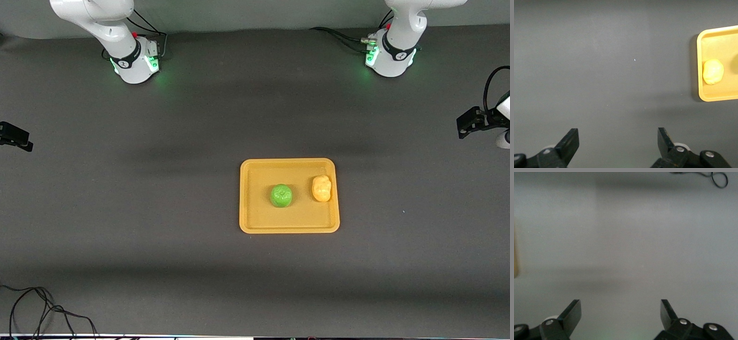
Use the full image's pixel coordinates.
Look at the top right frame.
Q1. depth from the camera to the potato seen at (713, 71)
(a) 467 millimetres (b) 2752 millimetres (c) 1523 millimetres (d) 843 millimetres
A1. a

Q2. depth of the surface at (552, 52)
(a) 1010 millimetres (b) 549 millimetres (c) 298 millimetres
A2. b

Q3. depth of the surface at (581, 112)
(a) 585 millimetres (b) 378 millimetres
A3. a

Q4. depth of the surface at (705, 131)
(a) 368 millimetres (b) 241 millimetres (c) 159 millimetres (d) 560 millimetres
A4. d

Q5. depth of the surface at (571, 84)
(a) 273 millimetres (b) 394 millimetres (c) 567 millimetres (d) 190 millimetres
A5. c

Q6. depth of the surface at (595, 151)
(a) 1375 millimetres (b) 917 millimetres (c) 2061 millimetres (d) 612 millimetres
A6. d

